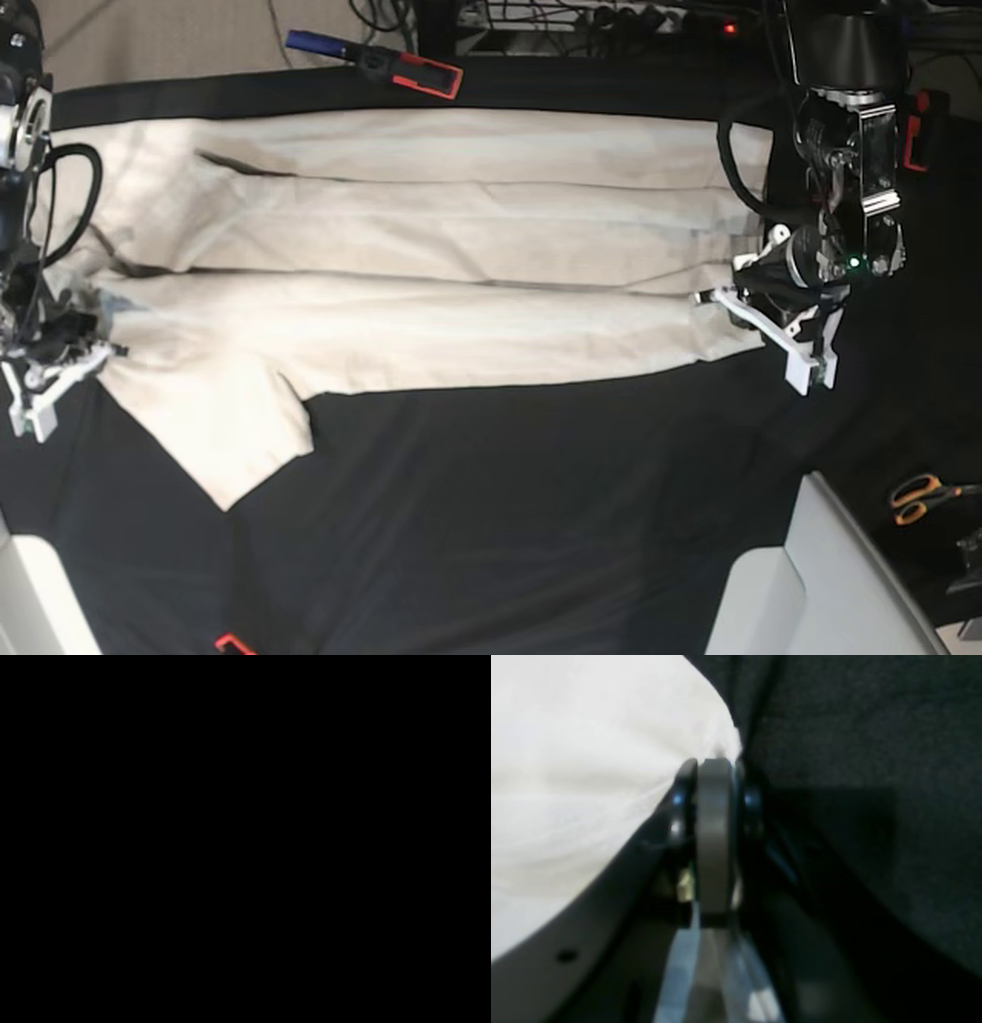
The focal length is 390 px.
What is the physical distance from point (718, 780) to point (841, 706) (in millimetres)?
45

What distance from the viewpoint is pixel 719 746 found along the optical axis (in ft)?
0.38

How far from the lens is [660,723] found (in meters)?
0.12

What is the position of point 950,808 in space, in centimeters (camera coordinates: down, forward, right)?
(-0.9, 11.4, 6.2)

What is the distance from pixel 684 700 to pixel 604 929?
0.07m

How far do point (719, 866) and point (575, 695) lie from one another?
7.2 centimetres

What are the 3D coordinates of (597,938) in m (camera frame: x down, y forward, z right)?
(0.016, 0.063, -0.022)

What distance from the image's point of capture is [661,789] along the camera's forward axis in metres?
0.11

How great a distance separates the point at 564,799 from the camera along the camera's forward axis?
0.12 m

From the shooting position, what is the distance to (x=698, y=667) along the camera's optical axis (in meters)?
0.11

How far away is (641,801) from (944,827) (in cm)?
8.9

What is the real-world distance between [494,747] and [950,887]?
14.6cm

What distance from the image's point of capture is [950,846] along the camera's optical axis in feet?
0.38

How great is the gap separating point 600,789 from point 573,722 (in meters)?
0.02

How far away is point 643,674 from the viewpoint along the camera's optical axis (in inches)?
4.48

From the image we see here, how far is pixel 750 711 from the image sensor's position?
0.11 metres

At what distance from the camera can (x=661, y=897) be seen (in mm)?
83

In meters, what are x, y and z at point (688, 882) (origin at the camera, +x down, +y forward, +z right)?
(0.011, 0.099, -0.012)
